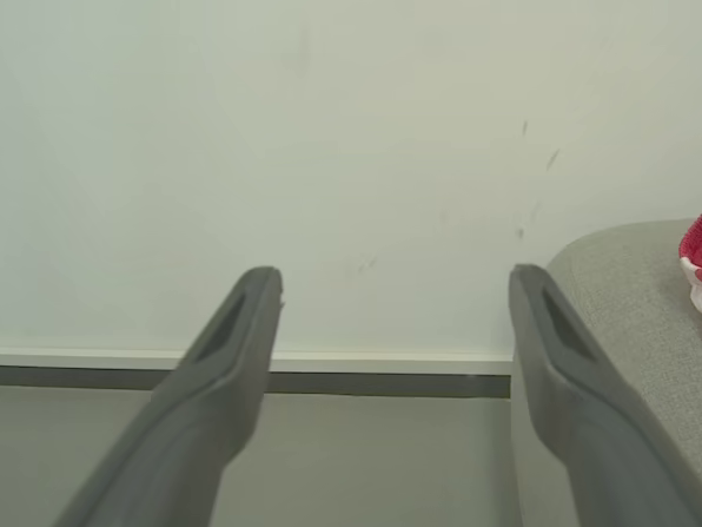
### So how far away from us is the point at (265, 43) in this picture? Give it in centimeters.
62.6 cm.

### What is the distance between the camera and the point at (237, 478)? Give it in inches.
28.8 in.

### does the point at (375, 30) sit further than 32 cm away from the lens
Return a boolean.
True

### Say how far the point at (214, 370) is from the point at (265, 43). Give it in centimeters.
59.3 cm.

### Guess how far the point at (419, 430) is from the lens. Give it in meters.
0.763 m.

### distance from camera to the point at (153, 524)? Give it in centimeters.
7.4 cm.

